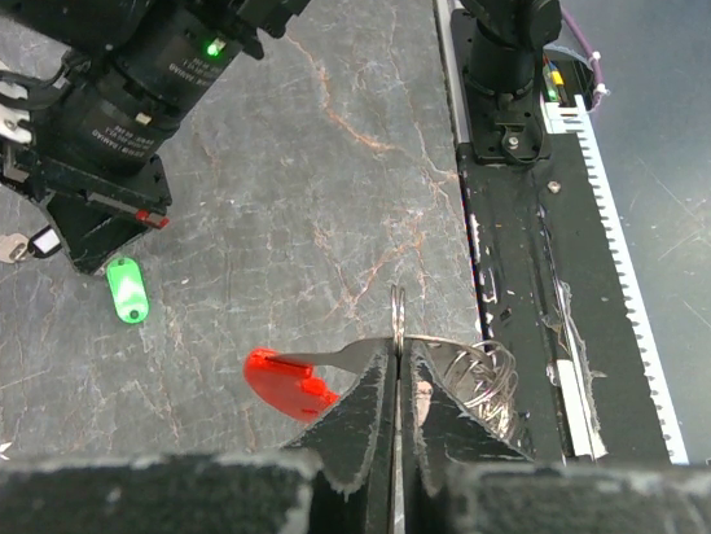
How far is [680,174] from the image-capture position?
1.576ft

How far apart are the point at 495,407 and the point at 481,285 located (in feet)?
0.321

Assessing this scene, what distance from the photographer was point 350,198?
1.563 ft

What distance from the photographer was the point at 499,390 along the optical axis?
1.278 feet

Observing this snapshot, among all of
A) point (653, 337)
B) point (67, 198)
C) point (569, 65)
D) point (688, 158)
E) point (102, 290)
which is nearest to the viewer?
point (67, 198)

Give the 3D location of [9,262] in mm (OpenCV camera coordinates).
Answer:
(-264, -3, 453)

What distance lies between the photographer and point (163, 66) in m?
0.299

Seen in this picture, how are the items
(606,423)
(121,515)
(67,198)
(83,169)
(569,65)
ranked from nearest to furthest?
(121,515) → (83,169) → (67,198) → (606,423) → (569,65)

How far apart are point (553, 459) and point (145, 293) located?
0.317 metres

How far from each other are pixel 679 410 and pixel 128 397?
390 mm

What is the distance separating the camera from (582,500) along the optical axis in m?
0.031

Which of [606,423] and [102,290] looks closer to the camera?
[606,423]

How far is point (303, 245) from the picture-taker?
45.5 centimetres

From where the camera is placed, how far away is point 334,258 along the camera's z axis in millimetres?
449

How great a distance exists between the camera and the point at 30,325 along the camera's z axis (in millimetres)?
427

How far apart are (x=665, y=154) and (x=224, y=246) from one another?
39.9 centimetres

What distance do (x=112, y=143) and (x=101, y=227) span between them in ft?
0.255

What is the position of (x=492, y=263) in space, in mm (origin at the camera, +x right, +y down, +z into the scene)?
(111, -3, 443)

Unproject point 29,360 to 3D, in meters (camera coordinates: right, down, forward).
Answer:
(-0.230, 0.067, 0.415)

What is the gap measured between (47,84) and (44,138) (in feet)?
0.140

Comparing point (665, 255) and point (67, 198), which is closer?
point (67, 198)

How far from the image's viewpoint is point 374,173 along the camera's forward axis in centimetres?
48.9

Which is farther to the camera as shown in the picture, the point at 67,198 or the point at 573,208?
the point at 573,208
